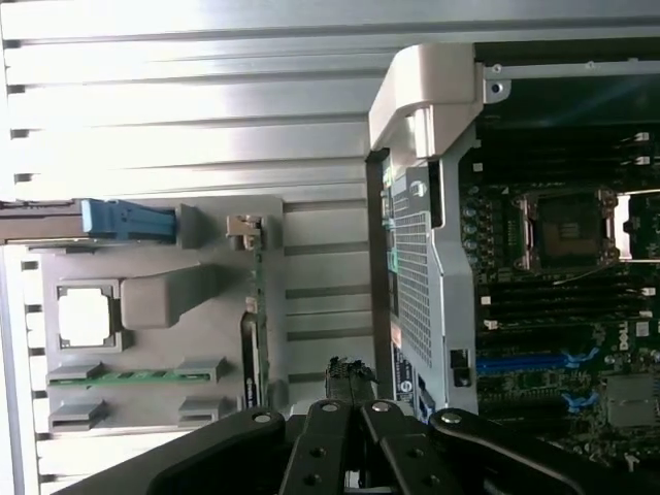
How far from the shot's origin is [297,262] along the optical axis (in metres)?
0.377

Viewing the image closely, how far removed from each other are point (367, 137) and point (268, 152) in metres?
0.091

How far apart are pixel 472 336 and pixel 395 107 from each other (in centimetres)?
12.8

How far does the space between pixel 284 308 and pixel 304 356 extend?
0.049 metres

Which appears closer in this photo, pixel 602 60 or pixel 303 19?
pixel 602 60

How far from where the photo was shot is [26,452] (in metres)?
0.375

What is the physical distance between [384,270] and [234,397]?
18.0 cm

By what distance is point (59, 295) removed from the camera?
1.151ft

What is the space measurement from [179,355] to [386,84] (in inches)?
11.31

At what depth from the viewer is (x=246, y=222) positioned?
0.813 feet

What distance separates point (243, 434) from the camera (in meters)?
0.092

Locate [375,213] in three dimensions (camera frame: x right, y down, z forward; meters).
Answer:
(0.041, -0.034, 0.359)

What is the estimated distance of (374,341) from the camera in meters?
0.365

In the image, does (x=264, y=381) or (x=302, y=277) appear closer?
(x=264, y=381)

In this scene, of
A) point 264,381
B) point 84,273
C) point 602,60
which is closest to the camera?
point 602,60

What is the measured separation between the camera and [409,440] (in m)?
0.089

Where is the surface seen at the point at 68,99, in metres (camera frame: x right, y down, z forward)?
(-0.238, -0.140, 0.367)

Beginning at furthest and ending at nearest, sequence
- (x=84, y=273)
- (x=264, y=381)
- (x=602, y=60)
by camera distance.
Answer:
(x=84, y=273), (x=264, y=381), (x=602, y=60)

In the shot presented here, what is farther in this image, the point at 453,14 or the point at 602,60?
the point at 453,14

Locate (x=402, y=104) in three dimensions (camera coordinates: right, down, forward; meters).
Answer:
(0.039, -0.078, 0.213)

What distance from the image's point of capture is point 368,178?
35.9cm

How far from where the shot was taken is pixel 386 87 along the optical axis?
0.798ft

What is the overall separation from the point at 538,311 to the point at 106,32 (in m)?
0.466
